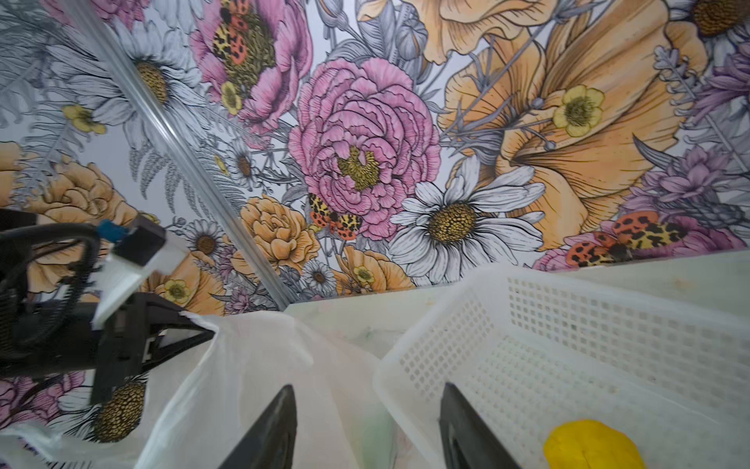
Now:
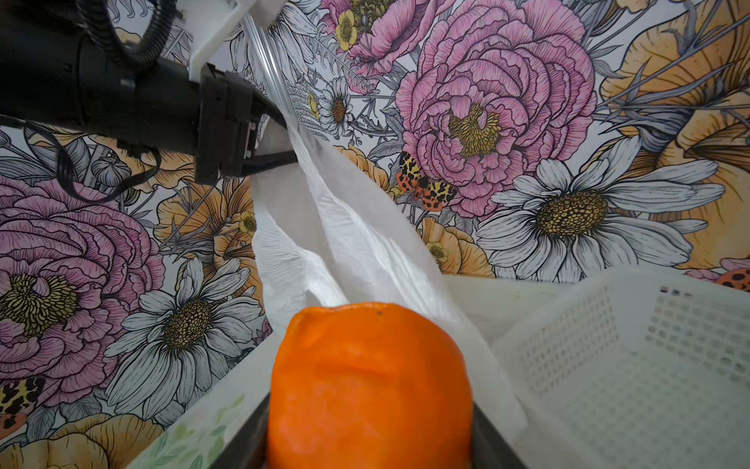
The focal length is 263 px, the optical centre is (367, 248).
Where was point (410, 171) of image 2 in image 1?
[320, 209]
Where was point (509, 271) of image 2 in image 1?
[424, 279]
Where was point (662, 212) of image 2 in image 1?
[512, 210]
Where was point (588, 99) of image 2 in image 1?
[432, 131]
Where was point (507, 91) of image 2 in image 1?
[373, 133]
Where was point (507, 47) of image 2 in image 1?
[361, 98]
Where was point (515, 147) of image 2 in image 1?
[393, 176]
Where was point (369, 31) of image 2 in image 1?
[250, 96]
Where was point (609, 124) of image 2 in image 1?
[453, 149]
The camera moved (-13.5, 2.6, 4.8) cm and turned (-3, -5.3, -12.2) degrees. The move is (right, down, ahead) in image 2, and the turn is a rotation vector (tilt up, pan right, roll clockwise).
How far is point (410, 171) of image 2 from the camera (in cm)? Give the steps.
In image 1: (320, 209)
Lens distortion: small
Without the rotation = (320, 209) rotated by (3, 5.3, 12.2) degrees = (355, 189)
Shift in x = 355 - 410 = -55 px
Pixels from centre = 355 - 367 = -12 px
Depth = (focal length * move right - pixels from centre * move ahead) / shift = (263 * (-13.5) - (-12) * 4.8) / (-55) = (-3550.5 - (-57.6)) / (-55) = -3492.9 / (-55) = 63.5 cm
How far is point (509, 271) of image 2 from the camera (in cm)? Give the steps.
In image 1: (424, 279)
Lens distortion: small
Without the rotation = (424, 279) rotated by (3, 5.3, 12.2) degrees = (443, 280)
Shift in x = 443 - 509 = -66 px
Pixels from centre = 443 - 367 = 76 px
Depth = (focal length * move right - pixels from centre * move ahead) / shift = (263 * (-13.5) - 76 * 4.8) / (-66) = (-3550.5 - 364.8) / (-66) = -3915.3 / (-66) = 59.3 cm
